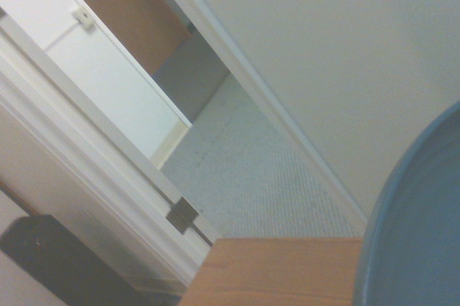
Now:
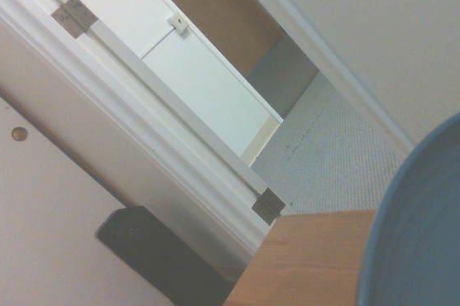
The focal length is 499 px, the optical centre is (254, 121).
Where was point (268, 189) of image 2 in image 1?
[182, 199]
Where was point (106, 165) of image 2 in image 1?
[8, 171]
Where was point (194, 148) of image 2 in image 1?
[109, 157]
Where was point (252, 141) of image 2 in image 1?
[160, 145]
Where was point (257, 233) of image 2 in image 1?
[171, 243]
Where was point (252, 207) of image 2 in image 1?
[166, 217]
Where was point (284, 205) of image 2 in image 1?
[197, 214]
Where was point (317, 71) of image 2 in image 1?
[226, 78]
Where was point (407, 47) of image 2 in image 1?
[333, 86]
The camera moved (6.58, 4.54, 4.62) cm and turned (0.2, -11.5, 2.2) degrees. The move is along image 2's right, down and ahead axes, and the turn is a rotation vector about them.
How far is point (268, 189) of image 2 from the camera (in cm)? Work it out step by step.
Same point in image 1: (182, 199)
Lens distortion: small
With the camera's turn undone = (182, 199) rotated by (-0.2, 11.5, -2.2) degrees = (286, 201)
Parallax in x = 286 - 268 = 18 px
Pixels from centre = 286 - 254 = 32 px
Depth = (focal length * move right - pixels from centre * move ahead) / parallax = (499 * 6.58 - 32 * 4.62) / 18 = (3283.42 - 147.84) / 18 = 3135.58 / 18 = 174.2 cm
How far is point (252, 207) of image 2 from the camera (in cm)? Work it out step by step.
Same point in image 1: (166, 217)
Lens distortion: small
With the camera's turn undone = (166, 217) rotated by (-0.2, 11.5, -2.2) degrees = (271, 219)
Parallax in x = 271 - 252 = 19 px
Pixels from centre = 271 - 254 = 17 px
Depth = (focal length * move right - pixels from centre * move ahead) / parallax = (499 * 6.58 - 17 * 4.62) / 19 = (3283.42 - 78.54) / 19 = 3204.88 / 19 = 168.7 cm
